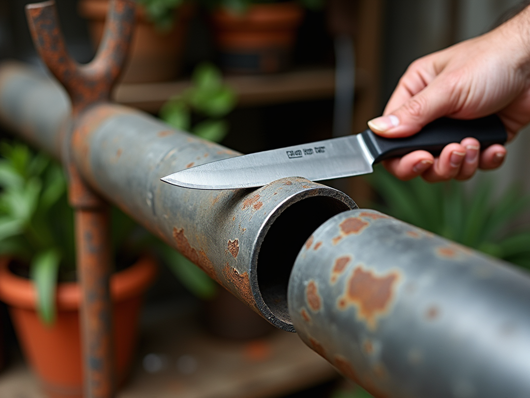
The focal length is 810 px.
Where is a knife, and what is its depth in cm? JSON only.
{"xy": [333, 157], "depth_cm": 55.1}
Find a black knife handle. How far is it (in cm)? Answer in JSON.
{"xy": [437, 137], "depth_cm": 64.0}
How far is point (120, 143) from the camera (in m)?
0.579
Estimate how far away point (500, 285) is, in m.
0.367
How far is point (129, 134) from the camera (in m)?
0.578
